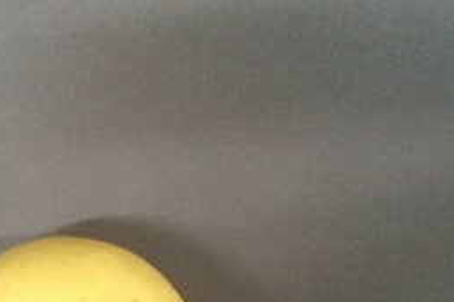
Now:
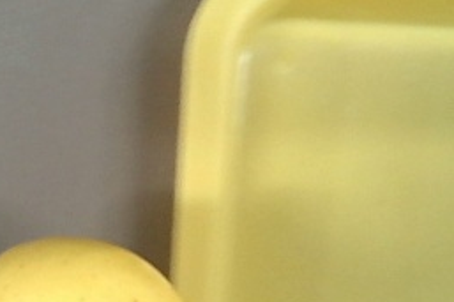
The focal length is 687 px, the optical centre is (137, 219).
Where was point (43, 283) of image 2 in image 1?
moved
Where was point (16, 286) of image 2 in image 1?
moved
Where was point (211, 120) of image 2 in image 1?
out of view
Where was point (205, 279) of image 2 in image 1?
out of view
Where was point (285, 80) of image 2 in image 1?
out of view
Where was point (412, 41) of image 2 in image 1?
out of view
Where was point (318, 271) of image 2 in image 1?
out of view
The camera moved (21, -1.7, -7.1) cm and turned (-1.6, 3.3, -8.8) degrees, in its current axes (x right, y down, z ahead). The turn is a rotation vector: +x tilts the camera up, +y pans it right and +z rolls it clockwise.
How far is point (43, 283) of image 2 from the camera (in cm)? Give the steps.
In image 1: it moved, so can't triangulate
Depth by eye ≈ 15.6 cm
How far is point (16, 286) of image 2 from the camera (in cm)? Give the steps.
In image 1: it moved, so can't triangulate
Depth by eye ≈ 15.6 cm
